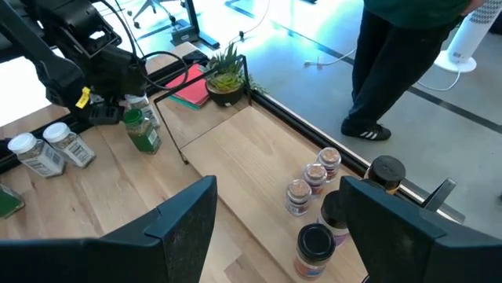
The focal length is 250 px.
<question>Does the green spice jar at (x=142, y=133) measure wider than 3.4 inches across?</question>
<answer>No.</answer>
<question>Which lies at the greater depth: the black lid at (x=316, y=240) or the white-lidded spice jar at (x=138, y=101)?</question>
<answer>The white-lidded spice jar is further.</answer>
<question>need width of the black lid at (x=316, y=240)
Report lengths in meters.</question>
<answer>Around 0.043 meters, I'd say.</answer>
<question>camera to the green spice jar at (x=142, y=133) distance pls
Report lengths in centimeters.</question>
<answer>Close to 53.8 centimeters.</answer>
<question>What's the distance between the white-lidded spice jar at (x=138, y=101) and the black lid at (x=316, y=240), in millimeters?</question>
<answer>It comes to 466 millimeters.</answer>
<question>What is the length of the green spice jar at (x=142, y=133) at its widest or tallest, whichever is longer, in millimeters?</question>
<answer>Roughly 112 millimeters at its longest.</answer>
